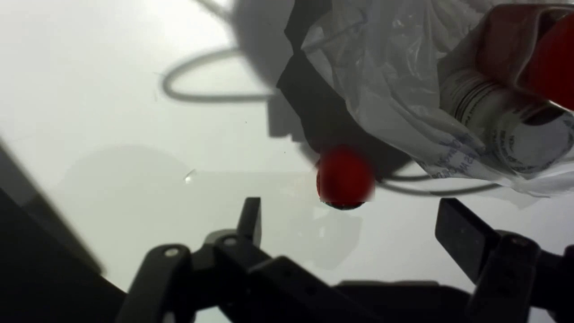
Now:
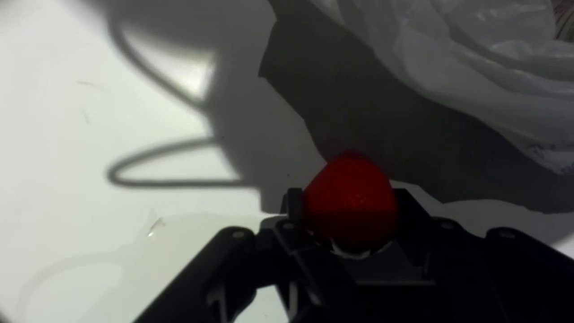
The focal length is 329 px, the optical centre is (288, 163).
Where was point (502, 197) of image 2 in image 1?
[412, 179]
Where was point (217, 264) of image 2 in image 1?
on the gripper
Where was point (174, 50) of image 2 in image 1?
[220, 59]
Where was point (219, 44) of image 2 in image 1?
[251, 60]
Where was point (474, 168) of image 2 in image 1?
[398, 159]
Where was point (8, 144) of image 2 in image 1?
[93, 102]
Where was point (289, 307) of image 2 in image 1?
on the gripper
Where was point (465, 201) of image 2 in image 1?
[390, 178]
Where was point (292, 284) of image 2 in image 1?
on the gripper
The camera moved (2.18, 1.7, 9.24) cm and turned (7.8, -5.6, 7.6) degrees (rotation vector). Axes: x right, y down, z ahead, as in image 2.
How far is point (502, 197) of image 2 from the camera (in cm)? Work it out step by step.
Match in image 1: (412, 179)
Lens distortion: small
Without the rotation = (412, 179) rotated by (-7.8, 5.6, -7.6) degrees = (456, 206)
Parallax in x = 456 − 502 = -46 px
Pixels from centre = 456 − 288 = 168 px
Depth = (focal length × move right − pixels from centre × move ahead) / parallax = (329 × 2.18 − 168 × 9.24) / (-46) = (717.22 − 1552.32) / (-46) = -835.1 / (-46) = 18.2 cm
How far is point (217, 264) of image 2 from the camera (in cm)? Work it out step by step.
Match in image 1: it moves with the camera, so can't triangulate
Depth ≈ 10.1 cm
